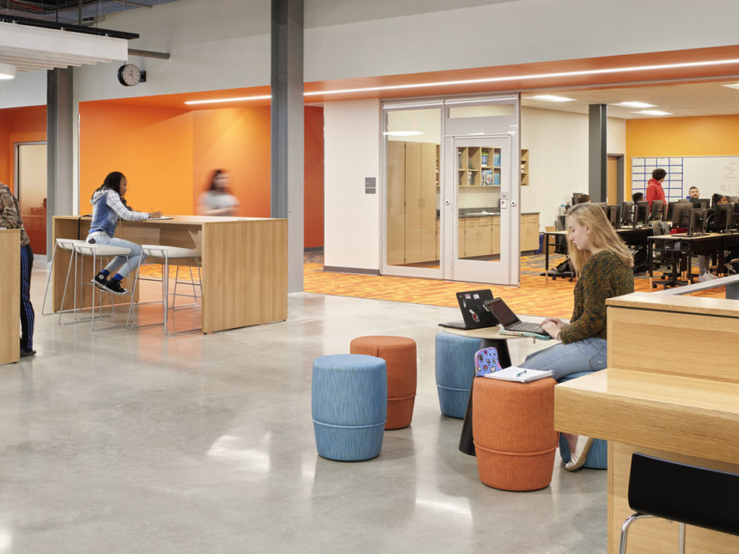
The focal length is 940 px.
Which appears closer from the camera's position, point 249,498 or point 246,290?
point 249,498

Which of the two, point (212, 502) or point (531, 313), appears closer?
point (212, 502)

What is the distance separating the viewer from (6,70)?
9.49m

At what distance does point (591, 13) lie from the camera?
9.12 meters

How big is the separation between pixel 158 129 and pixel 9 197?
8.53 meters

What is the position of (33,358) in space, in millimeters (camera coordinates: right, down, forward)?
(-2559, 623, 7217)

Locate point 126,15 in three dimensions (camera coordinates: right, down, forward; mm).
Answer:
(-3545, -3830, 13793)

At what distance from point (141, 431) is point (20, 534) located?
1.53m

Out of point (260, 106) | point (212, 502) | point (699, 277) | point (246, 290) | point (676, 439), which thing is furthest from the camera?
point (260, 106)

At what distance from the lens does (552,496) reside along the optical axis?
3.98 metres

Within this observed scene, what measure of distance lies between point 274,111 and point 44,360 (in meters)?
4.92

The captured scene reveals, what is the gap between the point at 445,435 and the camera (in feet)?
16.2

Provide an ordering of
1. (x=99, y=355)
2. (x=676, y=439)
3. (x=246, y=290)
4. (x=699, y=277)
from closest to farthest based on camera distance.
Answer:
(x=676, y=439), (x=99, y=355), (x=246, y=290), (x=699, y=277)

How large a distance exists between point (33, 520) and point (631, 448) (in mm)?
2275

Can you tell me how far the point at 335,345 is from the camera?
7.72 meters

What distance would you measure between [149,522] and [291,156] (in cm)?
791

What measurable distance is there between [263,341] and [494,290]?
14.5ft

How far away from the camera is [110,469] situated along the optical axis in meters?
4.35

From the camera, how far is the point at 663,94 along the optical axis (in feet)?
47.3

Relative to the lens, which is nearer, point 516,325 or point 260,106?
point 516,325

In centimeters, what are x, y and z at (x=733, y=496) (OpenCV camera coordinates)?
(92, 55, 235)

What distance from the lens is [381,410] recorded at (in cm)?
450

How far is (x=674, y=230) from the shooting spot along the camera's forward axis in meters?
12.1
